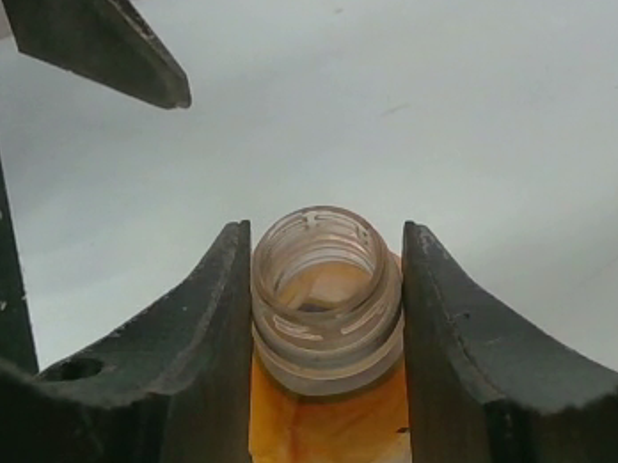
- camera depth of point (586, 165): 53.7 centimeters.
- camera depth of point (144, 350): 8.6 centimeters.
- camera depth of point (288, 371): 14.7 centimeters.
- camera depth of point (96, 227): 53.3 centimeters.
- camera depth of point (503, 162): 54.3 centimeters.
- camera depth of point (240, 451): 11.9 centimeters.
